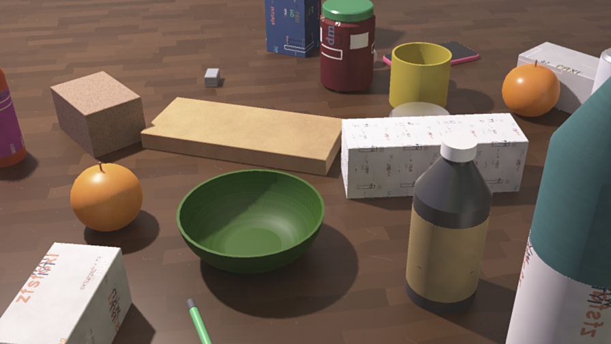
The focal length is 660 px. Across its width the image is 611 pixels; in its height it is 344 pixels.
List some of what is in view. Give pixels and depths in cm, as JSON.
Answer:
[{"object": "mug", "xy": [419, 76], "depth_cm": 93.1}, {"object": "block", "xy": [212, 78], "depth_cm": 103.9}, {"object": "box", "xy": [99, 113], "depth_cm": 84.8}]

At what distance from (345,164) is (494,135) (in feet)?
0.579

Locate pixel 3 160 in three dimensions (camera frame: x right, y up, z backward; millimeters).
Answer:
(-391, 15, -852)

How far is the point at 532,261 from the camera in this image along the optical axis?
468 mm

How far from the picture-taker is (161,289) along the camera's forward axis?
660 millimetres

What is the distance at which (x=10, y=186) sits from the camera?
32.21 inches

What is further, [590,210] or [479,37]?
[479,37]

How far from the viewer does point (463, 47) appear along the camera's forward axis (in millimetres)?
1151

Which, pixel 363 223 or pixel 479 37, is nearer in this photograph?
pixel 363 223

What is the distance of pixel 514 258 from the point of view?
692 mm

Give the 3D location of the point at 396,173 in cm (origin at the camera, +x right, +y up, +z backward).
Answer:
(10.7, -0.2, -77.0)

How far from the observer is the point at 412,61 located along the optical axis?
1.005 meters

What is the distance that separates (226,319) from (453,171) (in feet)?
0.830

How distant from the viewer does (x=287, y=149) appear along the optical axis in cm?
83.8

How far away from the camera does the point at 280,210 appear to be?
74.3 centimetres

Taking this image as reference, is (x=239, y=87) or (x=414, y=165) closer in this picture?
(x=414, y=165)

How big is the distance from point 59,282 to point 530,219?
503 millimetres

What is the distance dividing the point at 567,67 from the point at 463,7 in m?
0.448
